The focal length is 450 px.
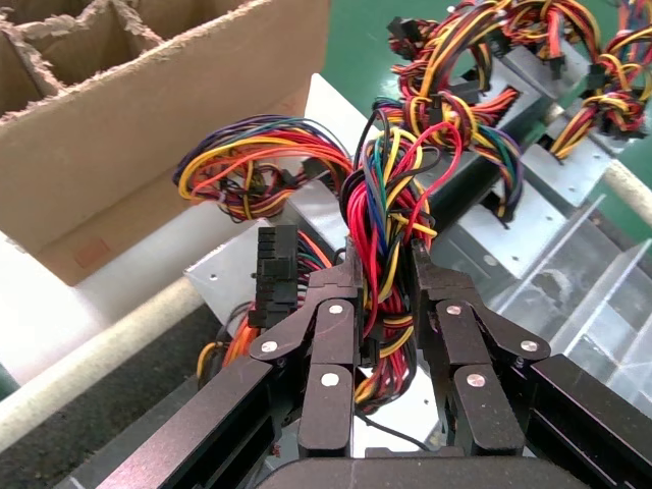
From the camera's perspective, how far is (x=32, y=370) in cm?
51.7

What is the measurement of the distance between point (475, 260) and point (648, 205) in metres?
0.283

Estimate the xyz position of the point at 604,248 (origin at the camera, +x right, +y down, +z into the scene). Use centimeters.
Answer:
(34.2, 0.4, 52.1)

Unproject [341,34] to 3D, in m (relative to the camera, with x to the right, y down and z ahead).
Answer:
(0.068, -0.861, 1.821)

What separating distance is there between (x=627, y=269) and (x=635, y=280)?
2.42 inches

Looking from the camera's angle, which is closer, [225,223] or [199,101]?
[199,101]

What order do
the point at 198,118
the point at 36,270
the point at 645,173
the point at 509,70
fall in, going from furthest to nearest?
the point at 645,173 → the point at 36,270 → the point at 198,118 → the point at 509,70

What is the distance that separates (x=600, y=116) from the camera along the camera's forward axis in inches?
14.18

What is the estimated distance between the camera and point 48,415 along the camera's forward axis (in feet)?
1.071

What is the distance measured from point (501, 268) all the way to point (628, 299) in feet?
0.923

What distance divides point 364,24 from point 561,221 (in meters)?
1.755

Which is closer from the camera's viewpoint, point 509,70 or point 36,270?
point 509,70

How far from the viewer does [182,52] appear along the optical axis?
1.296 feet

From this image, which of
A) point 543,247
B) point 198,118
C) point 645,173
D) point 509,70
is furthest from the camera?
point 645,173

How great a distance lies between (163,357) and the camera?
0.391 meters

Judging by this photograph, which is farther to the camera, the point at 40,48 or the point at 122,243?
the point at 122,243

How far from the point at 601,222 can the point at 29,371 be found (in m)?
0.701

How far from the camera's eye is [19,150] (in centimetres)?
34.8

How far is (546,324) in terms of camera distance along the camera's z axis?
1.577 ft

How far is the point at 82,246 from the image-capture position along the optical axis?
1.643 feet

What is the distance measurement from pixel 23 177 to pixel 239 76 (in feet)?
0.732

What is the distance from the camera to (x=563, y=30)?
41.2 cm

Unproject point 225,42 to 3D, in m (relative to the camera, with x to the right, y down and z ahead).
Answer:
(-0.093, -0.189, 0.423)
